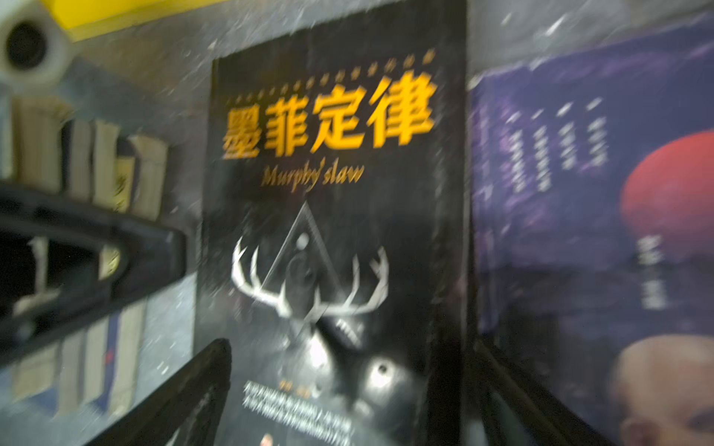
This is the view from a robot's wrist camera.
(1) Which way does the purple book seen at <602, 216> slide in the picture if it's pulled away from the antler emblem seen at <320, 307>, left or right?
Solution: right
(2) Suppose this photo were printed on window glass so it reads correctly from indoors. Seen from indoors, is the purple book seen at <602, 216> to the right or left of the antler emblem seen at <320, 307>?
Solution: right
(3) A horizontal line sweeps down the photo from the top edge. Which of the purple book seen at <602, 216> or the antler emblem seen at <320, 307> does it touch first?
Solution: the purple book
